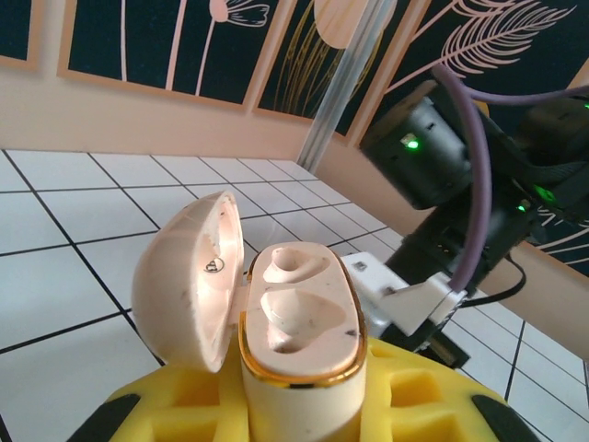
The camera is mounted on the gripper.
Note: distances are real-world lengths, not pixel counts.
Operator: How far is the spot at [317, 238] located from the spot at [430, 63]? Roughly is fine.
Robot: 18 in.
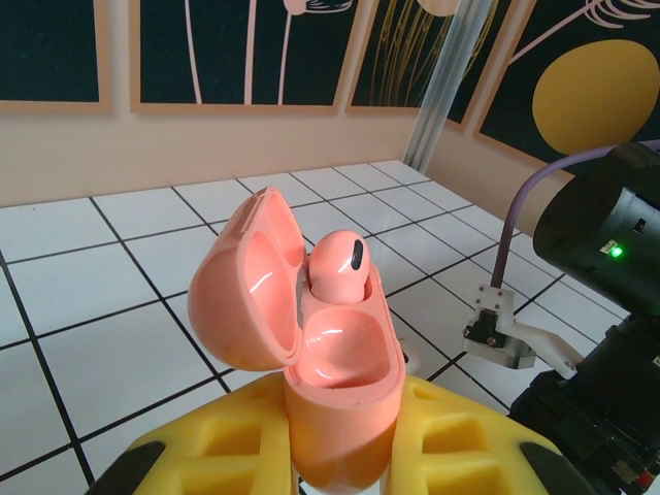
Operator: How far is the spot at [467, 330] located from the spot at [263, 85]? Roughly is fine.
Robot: 17 in.
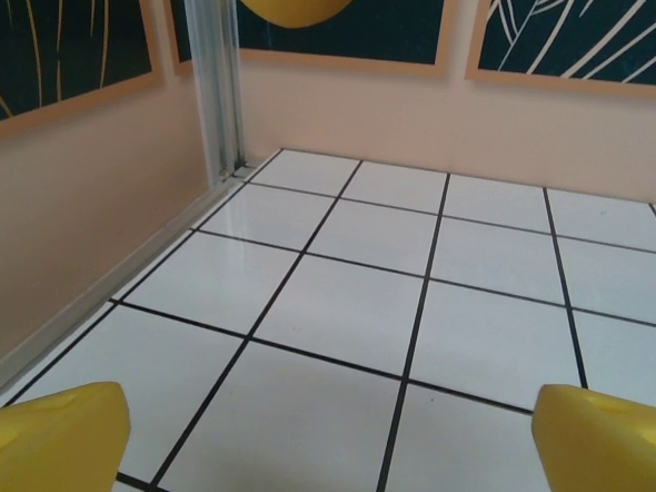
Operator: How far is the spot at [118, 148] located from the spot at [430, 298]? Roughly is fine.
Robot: 12 in.
